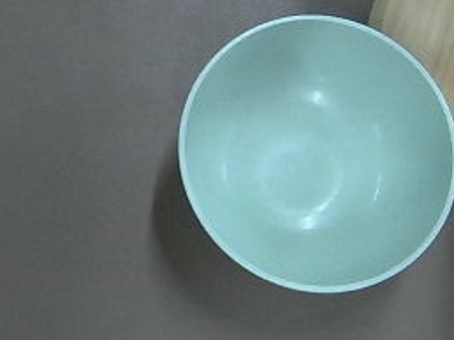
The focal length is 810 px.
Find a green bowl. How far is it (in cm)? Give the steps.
Pixel: (321, 162)
Edges: (318, 16), (318, 291)
Apparent size = 291 - 16 = 275 px
Actual size ≈ 13.4 cm
Depth = focal length * actual size / apparent size = 810 * 13.4 / 275 = 39.5 cm
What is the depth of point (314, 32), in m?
0.408
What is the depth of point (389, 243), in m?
0.397
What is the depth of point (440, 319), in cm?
43.1
